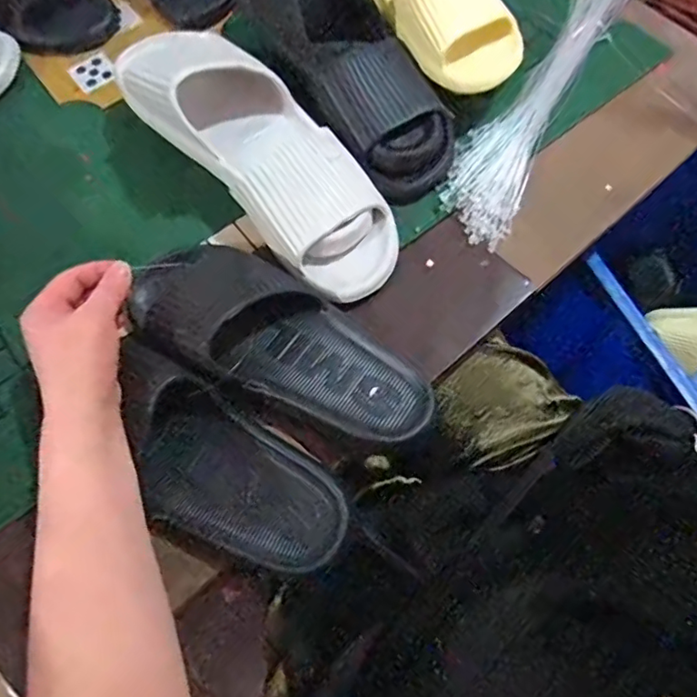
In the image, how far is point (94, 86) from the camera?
2.003 ft

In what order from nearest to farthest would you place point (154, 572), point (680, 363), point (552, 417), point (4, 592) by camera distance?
point (154, 572), point (4, 592), point (552, 417), point (680, 363)

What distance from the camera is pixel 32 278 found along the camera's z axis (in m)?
0.54

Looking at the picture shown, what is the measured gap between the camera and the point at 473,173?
516mm

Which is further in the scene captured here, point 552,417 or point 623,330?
point 623,330

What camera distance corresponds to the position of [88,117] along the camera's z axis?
0.59 m

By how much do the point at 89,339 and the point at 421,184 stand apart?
30.7cm

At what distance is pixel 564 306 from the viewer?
0.63m

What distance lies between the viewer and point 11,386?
49.9cm

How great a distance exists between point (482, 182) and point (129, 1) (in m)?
0.46

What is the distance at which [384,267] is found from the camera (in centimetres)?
48.3

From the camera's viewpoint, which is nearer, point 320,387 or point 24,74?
point 320,387

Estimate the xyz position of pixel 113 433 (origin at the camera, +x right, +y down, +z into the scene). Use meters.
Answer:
(-0.162, 0.059, 0.405)

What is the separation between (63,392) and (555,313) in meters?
0.50

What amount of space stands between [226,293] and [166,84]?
0.557 feet

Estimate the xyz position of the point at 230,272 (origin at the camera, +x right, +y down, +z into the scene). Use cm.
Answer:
(-10.1, -6.6, 49.5)

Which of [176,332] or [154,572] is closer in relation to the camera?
[154,572]

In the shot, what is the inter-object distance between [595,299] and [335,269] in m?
0.32

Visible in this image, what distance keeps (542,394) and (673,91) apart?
13.69 inches

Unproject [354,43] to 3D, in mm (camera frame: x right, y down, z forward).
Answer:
(8, -299, 547)

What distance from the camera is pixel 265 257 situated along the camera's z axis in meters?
0.50

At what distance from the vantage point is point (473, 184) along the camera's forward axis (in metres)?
0.51

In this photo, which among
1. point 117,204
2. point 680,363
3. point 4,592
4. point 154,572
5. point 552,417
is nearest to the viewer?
point 154,572
